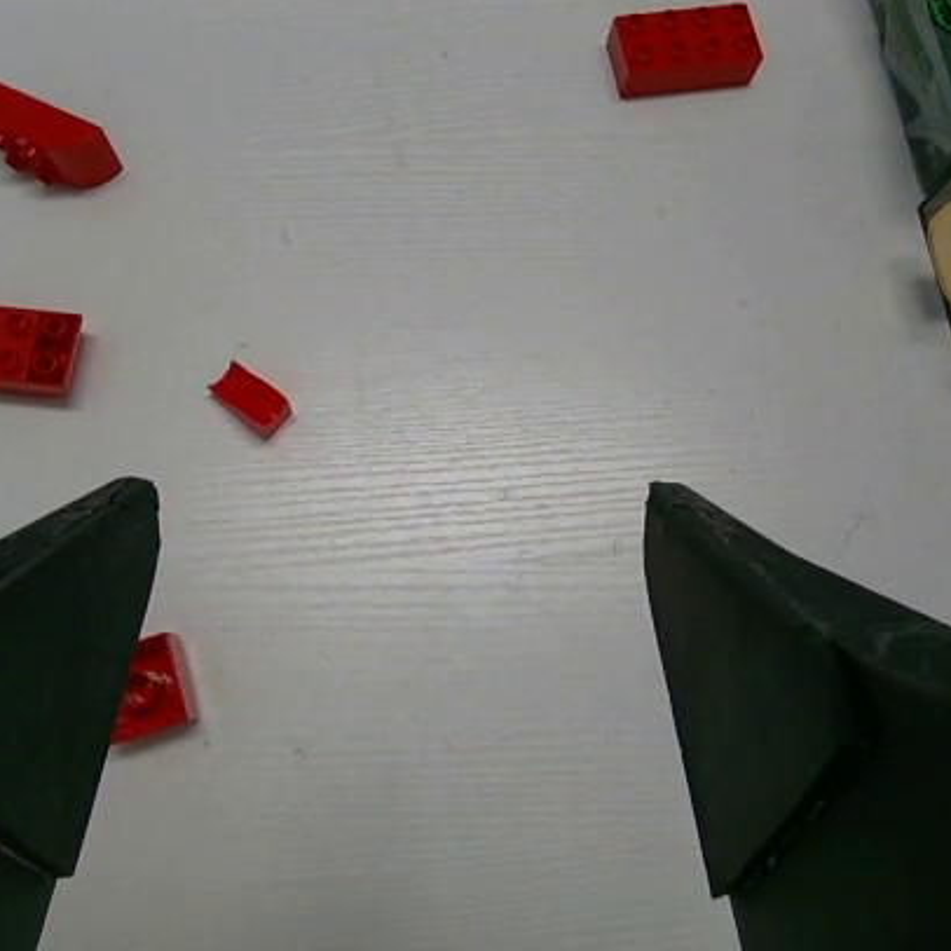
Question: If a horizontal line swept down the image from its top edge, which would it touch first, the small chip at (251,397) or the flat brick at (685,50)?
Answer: the flat brick

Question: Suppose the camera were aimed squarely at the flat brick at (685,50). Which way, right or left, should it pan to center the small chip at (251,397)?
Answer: left

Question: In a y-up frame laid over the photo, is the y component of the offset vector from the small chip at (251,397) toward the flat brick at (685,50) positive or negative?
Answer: positive

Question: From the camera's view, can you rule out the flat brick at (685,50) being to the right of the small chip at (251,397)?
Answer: no

